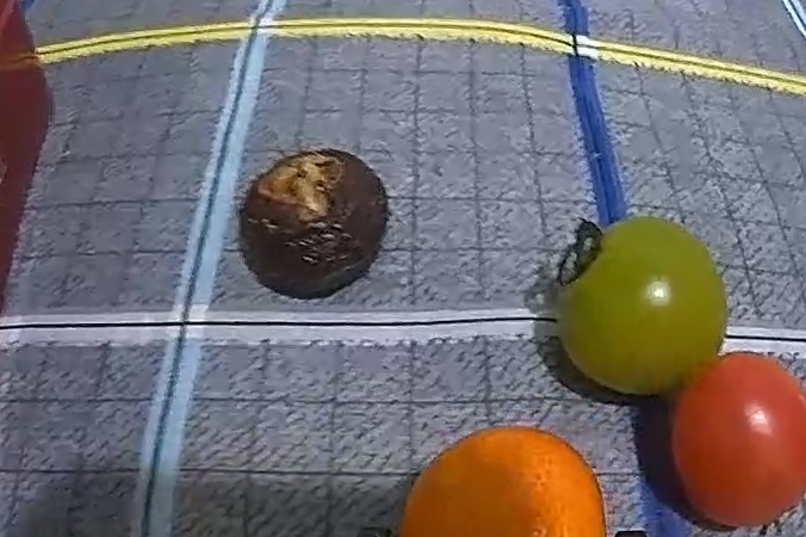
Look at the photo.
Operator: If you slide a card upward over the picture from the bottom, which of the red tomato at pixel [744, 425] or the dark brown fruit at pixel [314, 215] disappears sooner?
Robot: The red tomato
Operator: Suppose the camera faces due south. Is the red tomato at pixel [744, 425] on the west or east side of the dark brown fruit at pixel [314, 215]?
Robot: West
